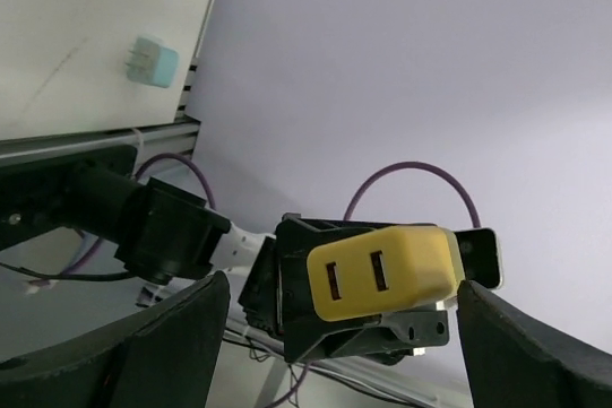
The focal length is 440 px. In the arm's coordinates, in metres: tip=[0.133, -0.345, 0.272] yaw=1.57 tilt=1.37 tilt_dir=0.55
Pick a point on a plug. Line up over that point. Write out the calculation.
Plug: at (384, 272)
Spot straight below the gripper: (332, 282)
Error right in the image ≈ 0.014 m
Error up in the image ≈ 0.011 m
Image right, in the arm's axes = (cos(yaw), sin(yaw)) = (cos(1.57), sin(1.57)) = (0.001, 1.000)
Image up, in the arm's axes = (-sin(yaw), cos(yaw)) = (-1.000, 0.001)
Move = error right * image right + error up * image up = 0.014 * (0.001, 1.000) + 0.011 * (-1.000, 0.001) = (-0.011, 0.014) m
New position = tip + move = (0.133, -0.345) + (-0.011, 0.014) = (0.122, -0.331) m
Length of the move = sqrt((-0.011)^2 + 0.014^2) = 0.018 m
Lined up before the move (within 0.02 m)? 0.018 < 0.02, so yes
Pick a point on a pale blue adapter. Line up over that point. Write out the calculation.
Pale blue adapter: at (148, 61)
Spot straight below the gripper: (332, 282)
Error right in the image ≈ 0.011 m (as if seen from straight overhead; perspective puts the point's pixel left of the landing spot)
Error up in the image ≈ -0.335 m (as if seen from straight overhead; perspective puts the point's pixel above the landing spot)
Image right, in the arm's axes = (cos(yaw), sin(yaw)) = (cos(1.57), sin(1.57)) = (0.001, 1.000)
Image up, in the arm's axes = (-sin(yaw), cos(yaw)) = (-1.000, 0.001)
Move = error right * image right + error up * image up = 0.011 * (0.001, 1.000) + (-0.335) * (-1.000, 0.001) = (0.335, 0.011) m
New position = tip + move = (0.133, -0.345) + (0.335, 0.011) = (0.468, -0.334) m
Length of the move = sqrt(0.335^2 + 0.011^2) = 0.335 m
Lined up before the move (within 0.02 m)? 0.335 >= 0.02, so no
